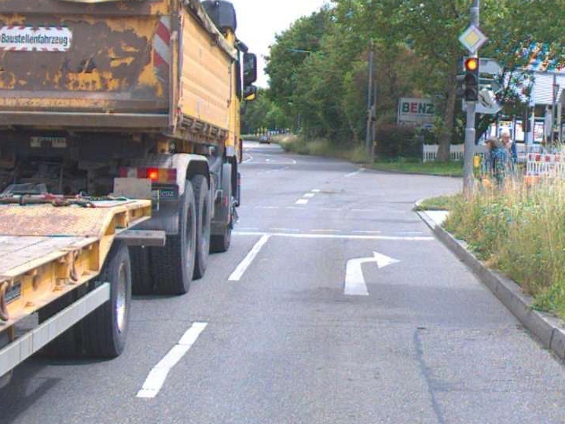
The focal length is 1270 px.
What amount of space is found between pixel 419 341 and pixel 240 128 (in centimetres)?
803

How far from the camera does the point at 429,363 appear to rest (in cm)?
897

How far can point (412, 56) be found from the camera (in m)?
76.1

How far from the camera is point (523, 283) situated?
1243 cm

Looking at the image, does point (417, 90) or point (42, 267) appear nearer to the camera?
point (42, 267)

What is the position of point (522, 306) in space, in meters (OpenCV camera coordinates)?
(2.19, 0.82, 11.51)

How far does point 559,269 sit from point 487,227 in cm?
426

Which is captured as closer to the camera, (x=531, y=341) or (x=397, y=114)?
(x=531, y=341)

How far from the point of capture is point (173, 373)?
27.5ft

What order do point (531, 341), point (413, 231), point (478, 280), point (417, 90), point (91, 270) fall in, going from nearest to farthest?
point (91, 270) < point (531, 341) < point (478, 280) < point (413, 231) < point (417, 90)

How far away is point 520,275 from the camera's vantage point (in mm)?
12910

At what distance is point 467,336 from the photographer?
33.4 ft

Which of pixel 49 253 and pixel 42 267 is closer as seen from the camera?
pixel 42 267

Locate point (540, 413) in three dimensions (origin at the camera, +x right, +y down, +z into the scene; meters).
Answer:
(1.48, 1.11, 7.29)

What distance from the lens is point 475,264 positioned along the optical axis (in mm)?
15586

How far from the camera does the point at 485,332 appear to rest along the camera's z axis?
34.1 ft

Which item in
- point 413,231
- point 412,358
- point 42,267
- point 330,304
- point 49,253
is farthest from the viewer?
point 413,231

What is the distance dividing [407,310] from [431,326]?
771mm

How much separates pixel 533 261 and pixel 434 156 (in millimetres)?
54100

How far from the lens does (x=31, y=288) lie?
6050 mm

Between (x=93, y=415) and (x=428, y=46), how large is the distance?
186 feet

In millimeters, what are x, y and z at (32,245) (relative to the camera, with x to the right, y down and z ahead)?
(-1323, 167, 6896)

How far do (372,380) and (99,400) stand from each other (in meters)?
1.84
